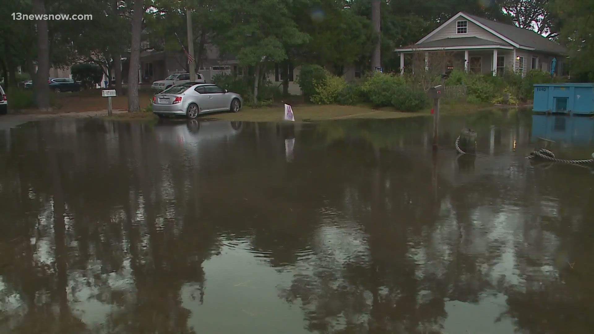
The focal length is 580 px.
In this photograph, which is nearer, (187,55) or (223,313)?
(223,313)

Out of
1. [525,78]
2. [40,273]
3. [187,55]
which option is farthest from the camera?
[525,78]

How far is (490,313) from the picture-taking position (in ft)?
15.7

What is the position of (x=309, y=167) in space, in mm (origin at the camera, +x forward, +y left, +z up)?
(11336, -237, -3)

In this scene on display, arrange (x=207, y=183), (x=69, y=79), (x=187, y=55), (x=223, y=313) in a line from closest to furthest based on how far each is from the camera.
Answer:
(x=223, y=313) < (x=207, y=183) < (x=187, y=55) < (x=69, y=79)

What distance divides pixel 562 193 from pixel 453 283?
178 inches

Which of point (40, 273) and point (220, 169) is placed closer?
point (40, 273)

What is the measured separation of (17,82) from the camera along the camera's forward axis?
1745 inches

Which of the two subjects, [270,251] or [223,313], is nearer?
[223,313]

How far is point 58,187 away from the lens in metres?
9.62

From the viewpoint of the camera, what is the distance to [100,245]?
21.6ft

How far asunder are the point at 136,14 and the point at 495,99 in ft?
60.2

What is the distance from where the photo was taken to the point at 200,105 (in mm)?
23406

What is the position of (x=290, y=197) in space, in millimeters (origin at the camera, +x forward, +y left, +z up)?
(8789, 95, -463)

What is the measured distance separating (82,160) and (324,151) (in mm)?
5270

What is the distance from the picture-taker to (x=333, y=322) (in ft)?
15.3

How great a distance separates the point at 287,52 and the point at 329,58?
240 centimetres

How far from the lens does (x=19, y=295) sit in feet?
17.0

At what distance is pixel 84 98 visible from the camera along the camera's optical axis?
36969 mm

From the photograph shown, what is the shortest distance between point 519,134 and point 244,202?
10.8m

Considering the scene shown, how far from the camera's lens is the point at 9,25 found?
2842 centimetres

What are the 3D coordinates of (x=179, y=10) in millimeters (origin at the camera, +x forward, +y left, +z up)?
(33062, 6632, 8892)

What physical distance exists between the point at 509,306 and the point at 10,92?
94.1 feet
